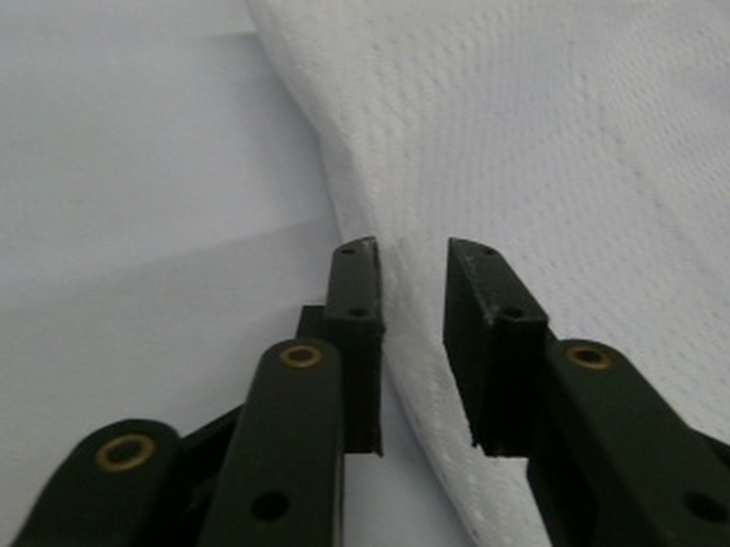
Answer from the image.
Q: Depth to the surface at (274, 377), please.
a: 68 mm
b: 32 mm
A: a: 68 mm
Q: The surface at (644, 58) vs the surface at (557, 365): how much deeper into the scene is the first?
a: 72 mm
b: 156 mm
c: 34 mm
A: b: 156 mm
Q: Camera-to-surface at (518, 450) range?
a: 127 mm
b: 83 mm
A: b: 83 mm
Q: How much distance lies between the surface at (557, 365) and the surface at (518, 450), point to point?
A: 20 mm
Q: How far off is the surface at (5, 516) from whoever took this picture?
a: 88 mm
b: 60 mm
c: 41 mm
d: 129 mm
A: a: 88 mm
